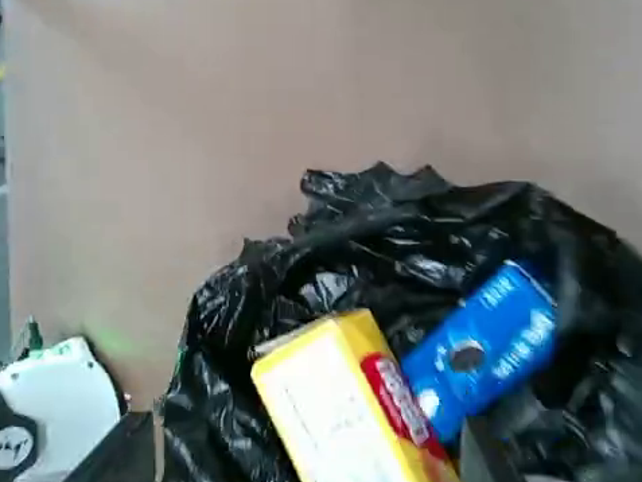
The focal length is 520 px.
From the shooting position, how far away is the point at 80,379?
0.59 metres

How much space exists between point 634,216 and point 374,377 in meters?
0.19

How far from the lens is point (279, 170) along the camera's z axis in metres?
0.48

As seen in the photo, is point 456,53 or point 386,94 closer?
point 456,53

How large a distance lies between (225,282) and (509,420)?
25.7cm

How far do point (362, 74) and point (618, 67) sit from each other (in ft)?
0.63

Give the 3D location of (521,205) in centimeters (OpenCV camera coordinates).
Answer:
(12.4, -2.2, 31.9)

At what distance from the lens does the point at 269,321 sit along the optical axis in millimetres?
452

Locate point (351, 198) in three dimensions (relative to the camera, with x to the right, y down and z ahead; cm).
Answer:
(2.5, -3.4, 42.1)

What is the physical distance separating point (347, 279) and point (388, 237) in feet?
0.21

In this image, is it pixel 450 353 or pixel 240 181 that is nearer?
pixel 450 353

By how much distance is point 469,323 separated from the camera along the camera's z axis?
310mm

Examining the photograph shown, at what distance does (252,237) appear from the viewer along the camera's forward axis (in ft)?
1.62

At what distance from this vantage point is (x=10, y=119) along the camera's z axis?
769 millimetres

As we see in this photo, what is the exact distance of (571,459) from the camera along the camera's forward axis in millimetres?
249

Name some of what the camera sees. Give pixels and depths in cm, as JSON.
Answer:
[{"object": "blue packet", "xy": [485, 345], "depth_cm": 30.3}, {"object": "yellow box", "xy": [355, 444], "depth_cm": 31.8}]

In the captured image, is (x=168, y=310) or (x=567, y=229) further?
(x=168, y=310)

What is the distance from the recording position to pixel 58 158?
0.69 metres
